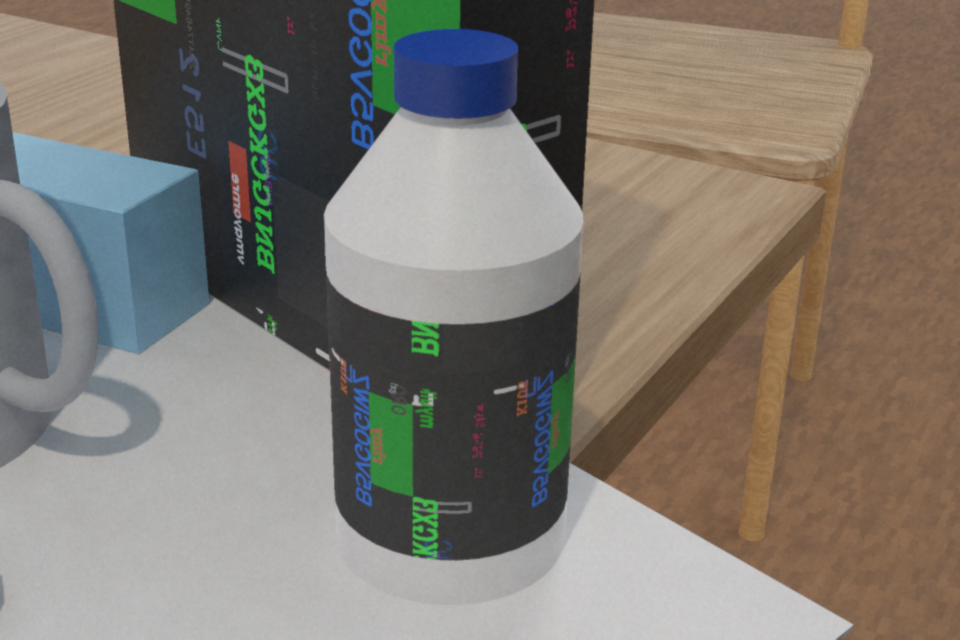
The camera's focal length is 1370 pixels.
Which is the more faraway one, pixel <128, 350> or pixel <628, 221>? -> Pixel <628, 221>
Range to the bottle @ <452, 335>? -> 33.0 centimeters
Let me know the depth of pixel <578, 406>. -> 46.4 centimeters
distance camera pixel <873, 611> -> 142.9 centimeters
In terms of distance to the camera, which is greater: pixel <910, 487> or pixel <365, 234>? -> Pixel <910, 487>
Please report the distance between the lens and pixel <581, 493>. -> 41.6 centimeters
